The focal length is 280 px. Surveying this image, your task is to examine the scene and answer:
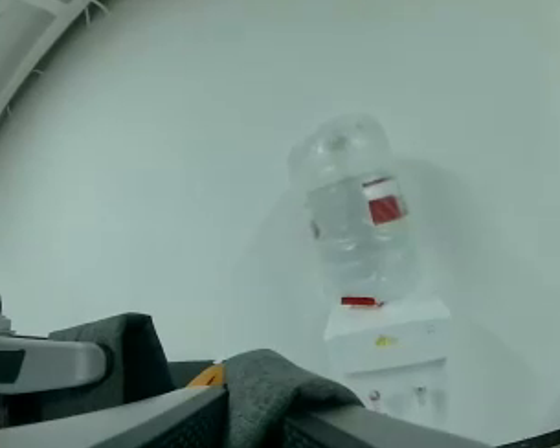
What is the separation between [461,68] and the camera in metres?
0.798

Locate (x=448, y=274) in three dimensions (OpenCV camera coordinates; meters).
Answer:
(0.547, 0.152, 0.832)

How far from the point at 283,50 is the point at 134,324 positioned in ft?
3.557

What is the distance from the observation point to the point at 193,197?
110.1 centimetres

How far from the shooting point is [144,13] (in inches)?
45.85

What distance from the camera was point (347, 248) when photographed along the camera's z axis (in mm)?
656

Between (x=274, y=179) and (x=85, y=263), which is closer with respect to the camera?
(x=274, y=179)

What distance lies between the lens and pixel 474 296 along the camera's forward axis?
2.638 ft

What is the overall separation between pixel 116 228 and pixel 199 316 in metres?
0.620

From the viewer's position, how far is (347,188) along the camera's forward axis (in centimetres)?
64.4

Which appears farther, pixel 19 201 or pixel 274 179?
pixel 19 201

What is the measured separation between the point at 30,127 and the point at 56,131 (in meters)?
0.417

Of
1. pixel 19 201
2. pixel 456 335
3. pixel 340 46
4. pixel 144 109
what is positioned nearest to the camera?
pixel 456 335

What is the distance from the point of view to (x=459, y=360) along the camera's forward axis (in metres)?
0.812

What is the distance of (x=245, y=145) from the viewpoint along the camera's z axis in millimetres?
1030

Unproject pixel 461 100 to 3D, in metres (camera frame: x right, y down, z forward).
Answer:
(0.589, -0.404, 0.805)

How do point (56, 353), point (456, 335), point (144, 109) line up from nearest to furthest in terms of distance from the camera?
point (56, 353)
point (456, 335)
point (144, 109)

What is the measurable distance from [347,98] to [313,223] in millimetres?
485

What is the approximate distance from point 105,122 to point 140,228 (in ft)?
2.034

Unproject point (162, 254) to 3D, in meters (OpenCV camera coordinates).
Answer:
(-0.522, 0.131, 1.159)

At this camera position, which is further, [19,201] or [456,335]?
[19,201]

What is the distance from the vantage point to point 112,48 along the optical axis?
4.036 ft

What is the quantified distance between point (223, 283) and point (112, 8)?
1.677 meters
